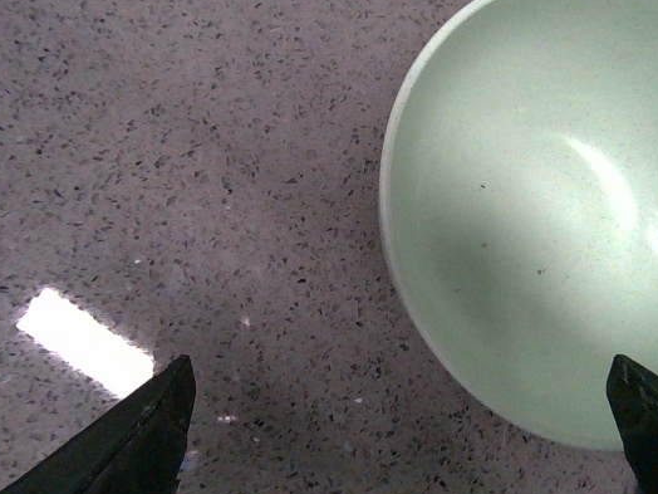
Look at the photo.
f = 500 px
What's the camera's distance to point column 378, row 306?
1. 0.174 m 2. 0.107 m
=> 1. 0.174 m
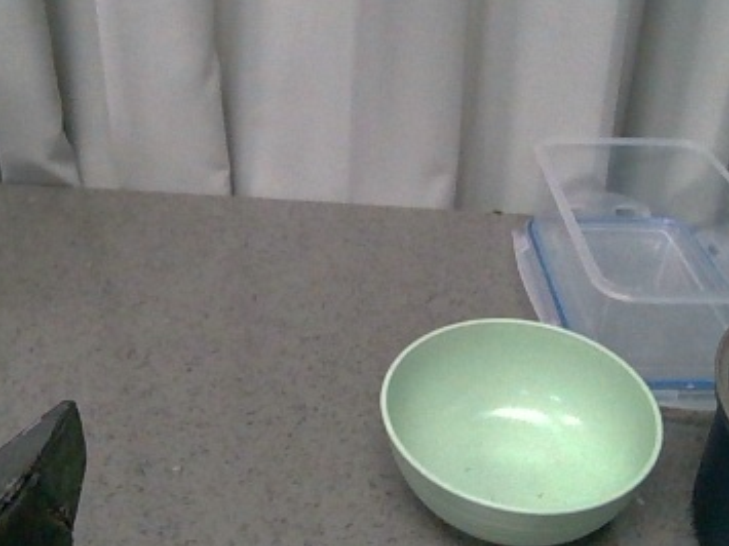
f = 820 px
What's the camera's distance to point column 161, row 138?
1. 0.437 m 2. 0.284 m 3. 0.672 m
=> 3. 0.672 m
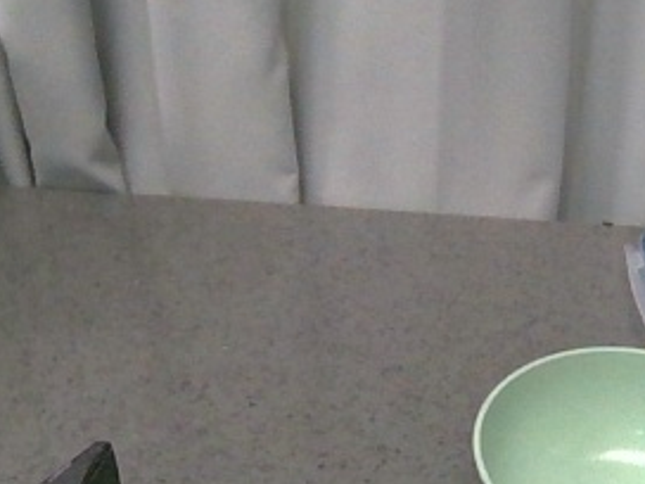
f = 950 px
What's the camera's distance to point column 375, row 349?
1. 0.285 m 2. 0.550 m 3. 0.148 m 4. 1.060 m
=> 2. 0.550 m
